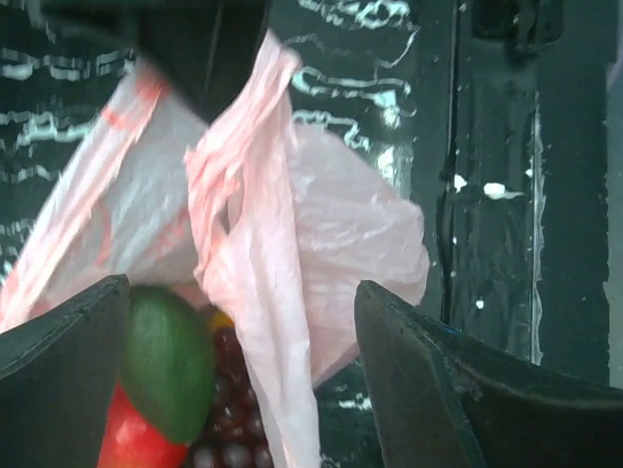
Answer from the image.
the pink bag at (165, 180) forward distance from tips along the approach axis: 9 centimeters
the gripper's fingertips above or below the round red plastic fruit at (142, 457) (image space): Above
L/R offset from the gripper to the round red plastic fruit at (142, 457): 6 centimeters to the left
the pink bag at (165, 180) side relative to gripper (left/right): Left
